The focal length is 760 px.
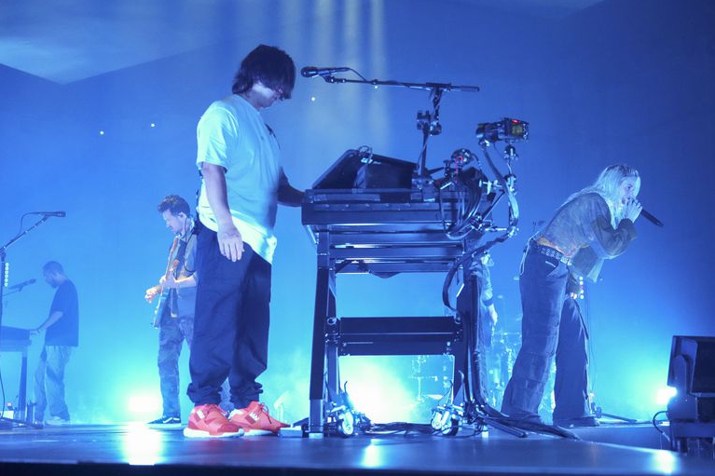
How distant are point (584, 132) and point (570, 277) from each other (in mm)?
4413

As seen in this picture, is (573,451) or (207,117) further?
(207,117)

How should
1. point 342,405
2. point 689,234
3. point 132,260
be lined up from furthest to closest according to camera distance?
point 132,260
point 689,234
point 342,405

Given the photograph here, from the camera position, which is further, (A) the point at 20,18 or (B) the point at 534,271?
(A) the point at 20,18

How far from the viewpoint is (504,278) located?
8.08 m

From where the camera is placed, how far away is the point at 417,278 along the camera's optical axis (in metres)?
8.44

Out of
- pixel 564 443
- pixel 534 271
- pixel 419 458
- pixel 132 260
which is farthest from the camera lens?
pixel 132 260

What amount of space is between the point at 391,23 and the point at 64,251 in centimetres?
456

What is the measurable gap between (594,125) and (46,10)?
589cm

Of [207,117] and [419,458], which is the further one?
[207,117]

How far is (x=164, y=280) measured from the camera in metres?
5.61

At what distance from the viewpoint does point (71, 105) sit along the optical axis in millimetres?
8876

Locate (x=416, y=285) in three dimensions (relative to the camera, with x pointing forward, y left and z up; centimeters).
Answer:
(841, -65, -53)

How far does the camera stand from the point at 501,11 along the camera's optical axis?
8.39 metres

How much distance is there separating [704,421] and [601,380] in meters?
4.47

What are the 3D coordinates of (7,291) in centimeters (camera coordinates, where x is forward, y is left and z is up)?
(856, 393, -60)

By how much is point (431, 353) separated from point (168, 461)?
1.65 metres

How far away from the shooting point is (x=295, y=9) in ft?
27.7

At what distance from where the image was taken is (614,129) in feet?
26.2

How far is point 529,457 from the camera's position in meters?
1.28

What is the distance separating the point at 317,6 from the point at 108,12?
2250mm

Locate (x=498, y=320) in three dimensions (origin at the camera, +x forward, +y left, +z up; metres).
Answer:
(7.53, -1.39, -0.82)

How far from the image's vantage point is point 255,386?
2733mm
